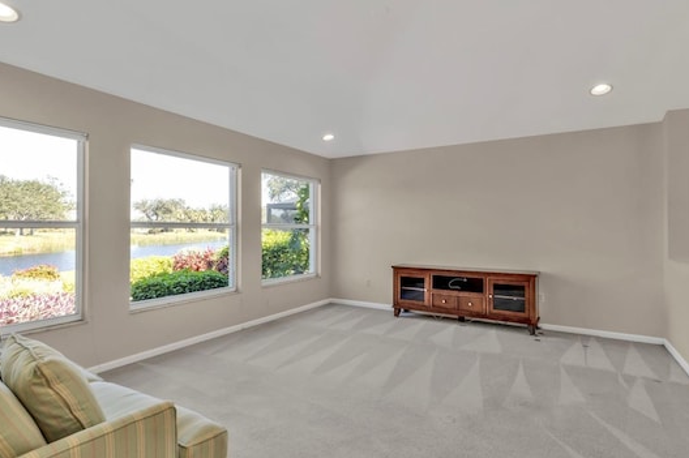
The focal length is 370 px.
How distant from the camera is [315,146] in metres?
5.43

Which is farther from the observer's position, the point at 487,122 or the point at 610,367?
the point at 487,122

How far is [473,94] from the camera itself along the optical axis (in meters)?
3.52

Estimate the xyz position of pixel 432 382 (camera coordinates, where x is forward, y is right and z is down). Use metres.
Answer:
(2.97, 0.72, 1.25)

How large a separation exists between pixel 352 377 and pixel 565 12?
9.82 feet

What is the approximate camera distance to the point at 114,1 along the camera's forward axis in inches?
86.0

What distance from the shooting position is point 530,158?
4.69 m

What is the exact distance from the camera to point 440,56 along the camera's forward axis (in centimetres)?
283

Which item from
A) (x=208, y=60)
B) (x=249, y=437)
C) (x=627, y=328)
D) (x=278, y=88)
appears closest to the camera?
(x=249, y=437)

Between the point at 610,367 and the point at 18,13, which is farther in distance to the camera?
the point at 610,367

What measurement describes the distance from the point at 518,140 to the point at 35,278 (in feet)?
17.2

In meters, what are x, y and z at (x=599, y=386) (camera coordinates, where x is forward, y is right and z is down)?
(2.84, 2.00, 1.24)

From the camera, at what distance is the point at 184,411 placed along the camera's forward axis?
5.19ft

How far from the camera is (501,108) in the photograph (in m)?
3.84

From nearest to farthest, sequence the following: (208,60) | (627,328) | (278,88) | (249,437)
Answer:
1. (249,437)
2. (208,60)
3. (278,88)
4. (627,328)

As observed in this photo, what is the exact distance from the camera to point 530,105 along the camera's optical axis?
146 inches

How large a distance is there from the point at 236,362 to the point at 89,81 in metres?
2.69

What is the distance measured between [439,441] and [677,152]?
381 centimetres

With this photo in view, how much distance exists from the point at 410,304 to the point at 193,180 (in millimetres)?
3190

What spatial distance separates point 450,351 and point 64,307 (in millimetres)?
3509

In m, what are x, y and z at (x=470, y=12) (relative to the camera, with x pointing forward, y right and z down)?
(2.29, 0.77, -1.32)

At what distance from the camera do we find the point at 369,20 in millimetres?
2376

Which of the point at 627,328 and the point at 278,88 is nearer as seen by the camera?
the point at 278,88
